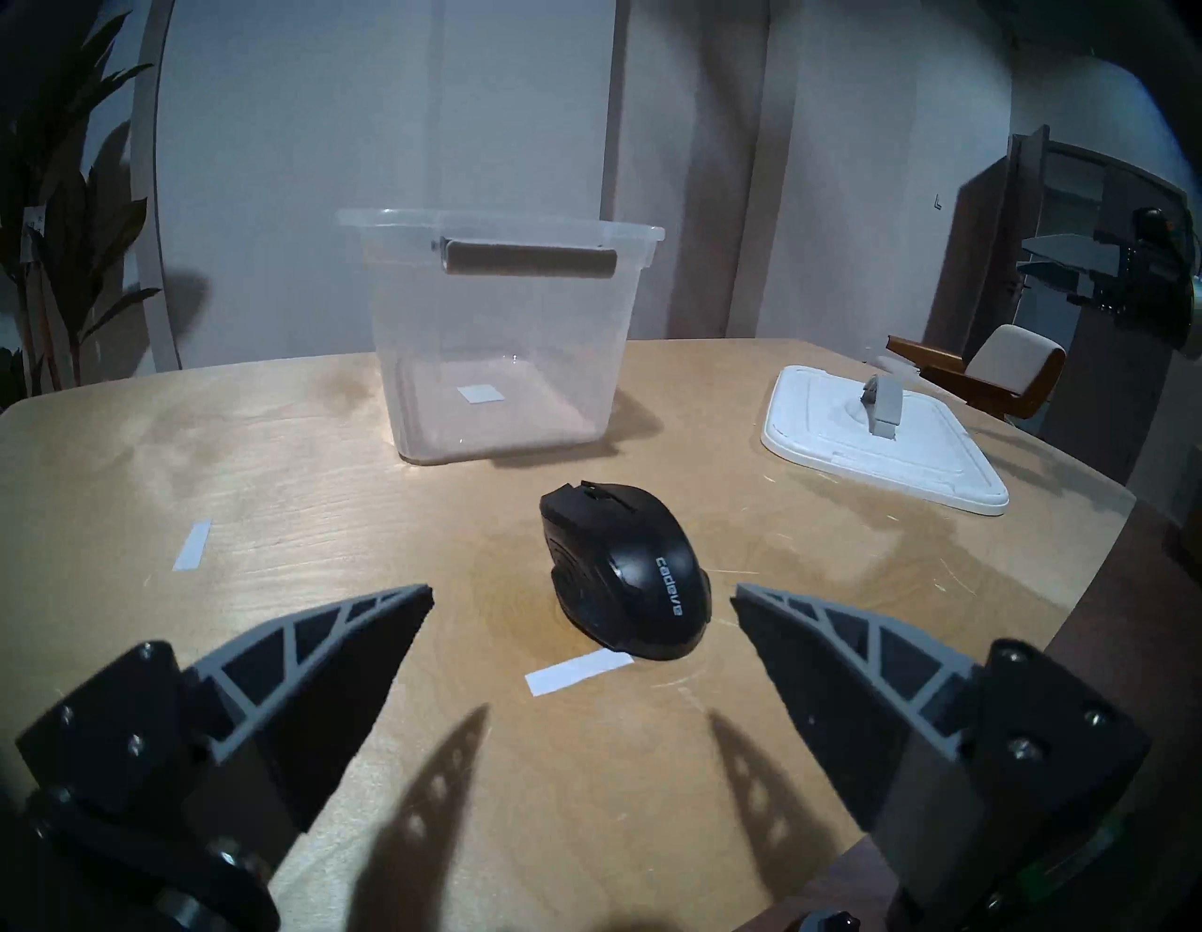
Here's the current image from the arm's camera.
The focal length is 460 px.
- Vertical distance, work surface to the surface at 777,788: 0.0 inches.
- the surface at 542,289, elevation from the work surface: 4.8 inches.
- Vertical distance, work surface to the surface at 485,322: 3.9 inches.
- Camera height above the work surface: 6.3 inches.
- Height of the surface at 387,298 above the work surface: 4.5 inches.
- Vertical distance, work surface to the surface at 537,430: 0.7 inches.
